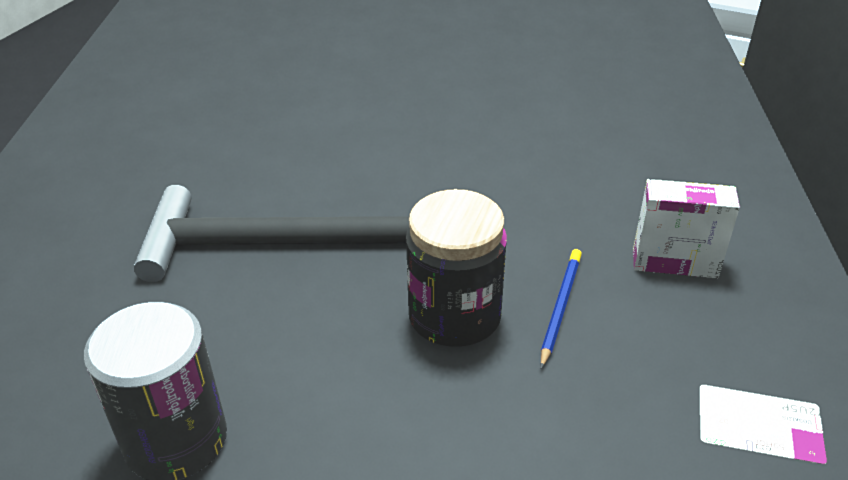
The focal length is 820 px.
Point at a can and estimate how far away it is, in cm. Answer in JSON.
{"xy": [157, 390], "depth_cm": 51.5}
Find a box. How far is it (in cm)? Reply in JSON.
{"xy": [684, 228], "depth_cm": 70.0}
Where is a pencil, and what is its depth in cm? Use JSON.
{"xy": [560, 306], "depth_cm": 69.4}
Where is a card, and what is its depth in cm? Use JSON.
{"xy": [761, 424], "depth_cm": 60.8}
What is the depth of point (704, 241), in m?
0.706
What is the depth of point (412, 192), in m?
0.832
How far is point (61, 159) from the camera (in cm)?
88.4
